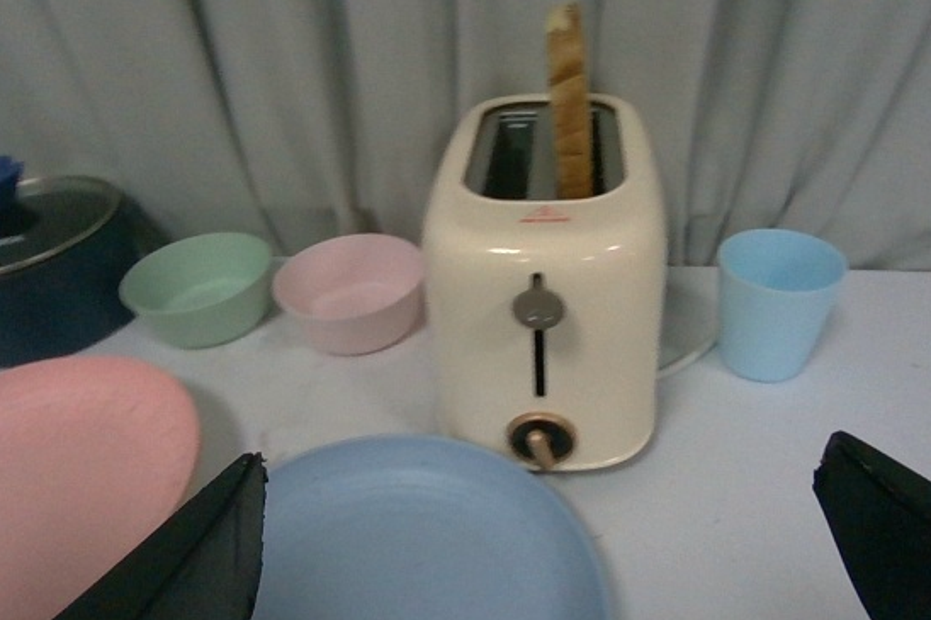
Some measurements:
(1) gripper needs to line up with the toaster located at (544, 284) — move left or right?
Solution: right
(2) On screen, must the toaster located at (544, 284) move down or up to reach the light blue plate located at (430, 576)?
Solution: down
(3) Would the gripper need to travel left to come in line with the pink plate located at (53, 462), which stays still? True or false?
Solution: True
(4) To end up at the pink plate located at (53, 462), should the light blue plate located at (430, 576) be nudged left or right?
Solution: left
(5) Would advancing the gripper 30 cm along its pointing direction leave the fingertips short of the point level with the pink plate located at (53, 462)? True or false?
Solution: False
(6) With the light blue plate located at (430, 576) as the fixed target, is the pink plate located at (53, 462) moved down or up in the image?
Solution: down
